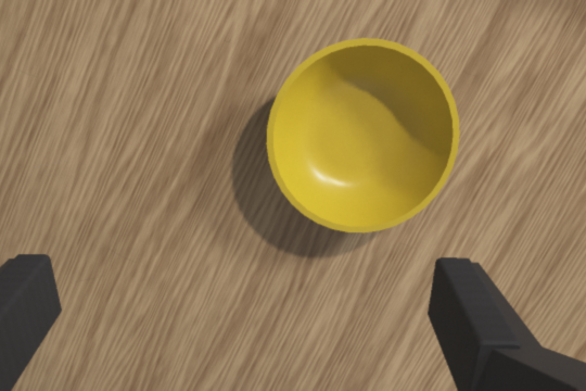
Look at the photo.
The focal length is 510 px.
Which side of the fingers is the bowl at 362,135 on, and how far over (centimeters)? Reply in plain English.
For the fingers to line up with the bowl, the hand should shift 4.9 cm right.
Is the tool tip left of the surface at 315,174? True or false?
True
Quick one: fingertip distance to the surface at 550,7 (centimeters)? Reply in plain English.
The straight-line distance between the gripper tips and the surface at 550,7 is 22.4 cm.
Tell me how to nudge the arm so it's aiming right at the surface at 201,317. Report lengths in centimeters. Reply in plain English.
The lateral and vertical move bringing the gripper in line with the surface at 201,317 is 3.5 cm left and 10.7 cm down.
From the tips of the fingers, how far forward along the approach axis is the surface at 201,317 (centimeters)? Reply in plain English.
The fingertips would draw even with the surface at 201,317 after a forward move of 12.2 cm.
